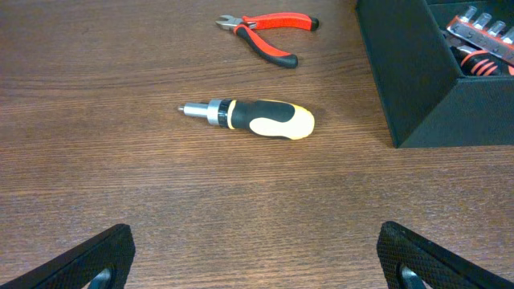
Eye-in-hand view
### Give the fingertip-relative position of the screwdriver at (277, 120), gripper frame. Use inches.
right: 0.6, up: 0.1, forward: 4.5

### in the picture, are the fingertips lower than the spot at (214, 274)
no

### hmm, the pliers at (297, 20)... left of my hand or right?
right

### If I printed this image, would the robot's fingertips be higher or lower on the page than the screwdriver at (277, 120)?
lower

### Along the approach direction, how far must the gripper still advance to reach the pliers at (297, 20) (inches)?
9.3

